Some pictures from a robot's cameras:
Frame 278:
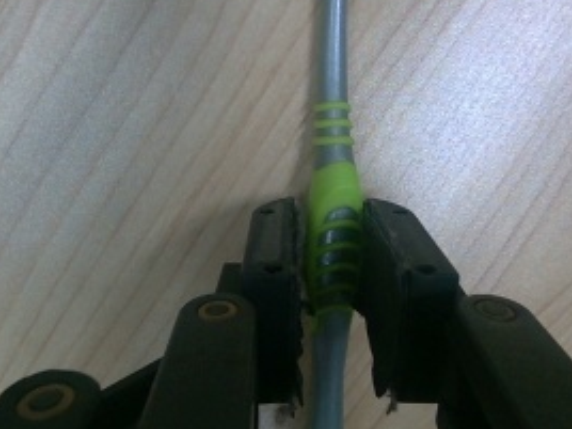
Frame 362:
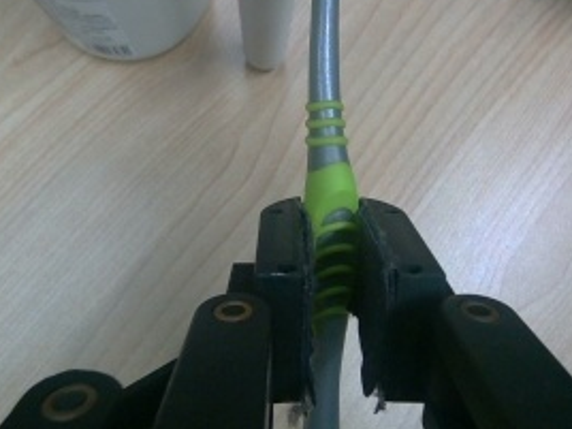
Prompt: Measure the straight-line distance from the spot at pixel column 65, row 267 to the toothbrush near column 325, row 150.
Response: 5.2 inches

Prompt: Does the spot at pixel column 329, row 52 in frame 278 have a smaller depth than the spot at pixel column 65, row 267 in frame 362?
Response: yep

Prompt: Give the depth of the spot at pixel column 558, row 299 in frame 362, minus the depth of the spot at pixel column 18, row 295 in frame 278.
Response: 3.1 inches

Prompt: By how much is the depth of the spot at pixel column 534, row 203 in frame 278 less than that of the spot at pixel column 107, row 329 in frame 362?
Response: 2.8 inches

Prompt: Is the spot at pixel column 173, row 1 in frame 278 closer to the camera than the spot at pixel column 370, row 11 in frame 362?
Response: yep

